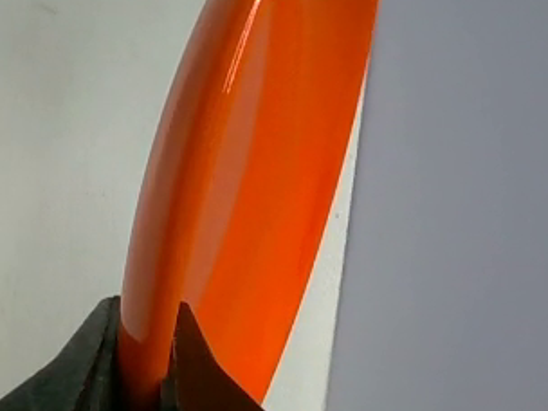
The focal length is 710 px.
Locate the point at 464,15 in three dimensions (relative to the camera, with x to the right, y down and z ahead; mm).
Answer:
(150, -152, 598)

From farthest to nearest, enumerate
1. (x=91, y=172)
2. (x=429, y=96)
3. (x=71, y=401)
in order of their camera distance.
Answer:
(x=429, y=96) > (x=91, y=172) > (x=71, y=401)

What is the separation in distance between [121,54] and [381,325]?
11.77 inches

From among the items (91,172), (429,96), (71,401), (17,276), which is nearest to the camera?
(71,401)

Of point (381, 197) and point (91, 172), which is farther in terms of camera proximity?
point (381, 197)

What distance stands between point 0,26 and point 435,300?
1.212 ft

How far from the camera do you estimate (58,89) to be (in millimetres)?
415

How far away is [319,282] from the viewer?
59.3 cm

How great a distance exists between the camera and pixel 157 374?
4.14 inches

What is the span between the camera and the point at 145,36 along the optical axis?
1.520 ft

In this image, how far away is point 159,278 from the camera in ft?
0.361

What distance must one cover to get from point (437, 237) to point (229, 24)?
1.578ft

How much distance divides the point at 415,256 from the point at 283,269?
0.373 metres

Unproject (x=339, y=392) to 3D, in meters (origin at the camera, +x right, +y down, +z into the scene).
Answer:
(0.054, 0.156, 0.599)

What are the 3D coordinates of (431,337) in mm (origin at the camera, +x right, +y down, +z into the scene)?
(118, 100, 555)

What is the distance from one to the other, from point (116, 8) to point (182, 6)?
0.057 meters

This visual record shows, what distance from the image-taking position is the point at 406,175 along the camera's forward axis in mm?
601

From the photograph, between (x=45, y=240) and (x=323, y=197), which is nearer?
(x=323, y=197)

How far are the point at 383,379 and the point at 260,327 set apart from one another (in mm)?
380

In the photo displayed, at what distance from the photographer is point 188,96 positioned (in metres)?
0.110

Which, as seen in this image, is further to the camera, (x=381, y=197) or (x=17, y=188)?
(x=381, y=197)

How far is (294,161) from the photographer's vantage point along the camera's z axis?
21.2cm

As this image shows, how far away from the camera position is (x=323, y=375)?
0.597 m
